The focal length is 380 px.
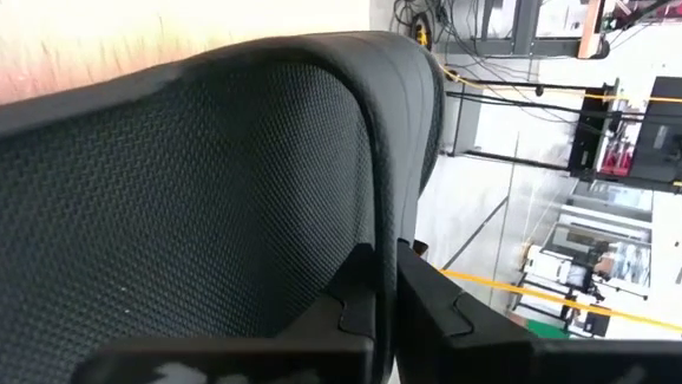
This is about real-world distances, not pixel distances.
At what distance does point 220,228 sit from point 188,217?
1.1 centimetres

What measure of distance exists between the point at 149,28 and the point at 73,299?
78 millimetres

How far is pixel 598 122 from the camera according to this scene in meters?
2.150

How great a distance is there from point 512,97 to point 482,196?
1.423 meters

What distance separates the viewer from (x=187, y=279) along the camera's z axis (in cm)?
11.5

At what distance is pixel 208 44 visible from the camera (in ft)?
0.420

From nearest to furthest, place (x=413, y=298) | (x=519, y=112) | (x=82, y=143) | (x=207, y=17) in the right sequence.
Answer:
(x=413, y=298), (x=82, y=143), (x=207, y=17), (x=519, y=112)

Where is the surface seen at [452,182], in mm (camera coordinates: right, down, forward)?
(893, -75, 3050)

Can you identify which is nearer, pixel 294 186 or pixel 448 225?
pixel 294 186

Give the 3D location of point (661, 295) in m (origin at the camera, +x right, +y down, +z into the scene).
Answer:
(3.486, 1.130, 4.089)

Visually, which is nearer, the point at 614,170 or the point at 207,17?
the point at 207,17

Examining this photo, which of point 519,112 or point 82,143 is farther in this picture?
point 519,112

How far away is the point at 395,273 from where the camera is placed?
84 millimetres

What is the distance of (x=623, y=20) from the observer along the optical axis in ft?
6.874

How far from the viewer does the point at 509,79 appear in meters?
2.504

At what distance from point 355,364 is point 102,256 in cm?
9.3

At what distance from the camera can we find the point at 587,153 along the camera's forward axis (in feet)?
7.285

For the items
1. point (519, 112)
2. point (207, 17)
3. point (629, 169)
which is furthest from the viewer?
point (519, 112)

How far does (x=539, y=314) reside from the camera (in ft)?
15.382

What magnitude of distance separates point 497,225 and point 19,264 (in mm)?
4684

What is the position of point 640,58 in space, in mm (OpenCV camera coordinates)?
(1714, -764, 2159)

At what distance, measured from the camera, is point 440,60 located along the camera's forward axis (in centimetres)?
245.1

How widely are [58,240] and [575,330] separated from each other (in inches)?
215.11
